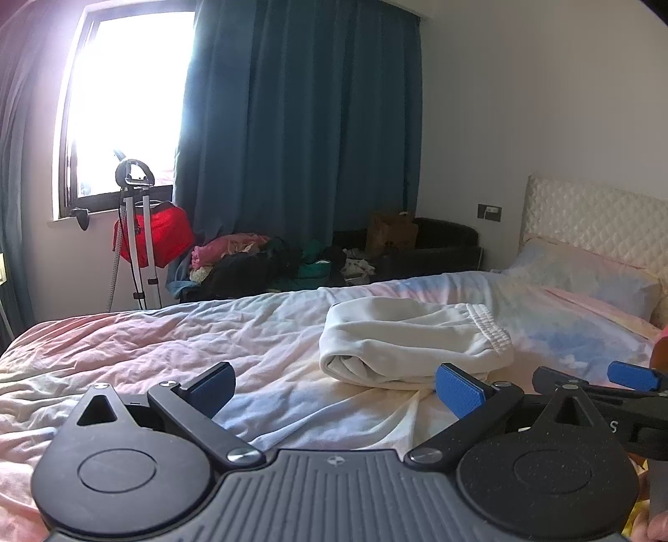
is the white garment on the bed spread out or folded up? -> folded up
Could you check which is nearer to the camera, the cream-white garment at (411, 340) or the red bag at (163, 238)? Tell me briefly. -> the cream-white garment
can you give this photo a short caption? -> robot gripper facing a bed with clothing on it
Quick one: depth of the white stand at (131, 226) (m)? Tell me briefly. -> Estimated at 1.0 m.
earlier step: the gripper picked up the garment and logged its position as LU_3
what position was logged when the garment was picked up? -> LU_3
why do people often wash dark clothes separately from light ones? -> so the dye doesn't bleed onto them
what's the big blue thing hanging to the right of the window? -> it's a long blue curtain.
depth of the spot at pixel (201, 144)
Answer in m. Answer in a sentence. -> The spot at pixel (201, 144) sits about 1.4 m away.
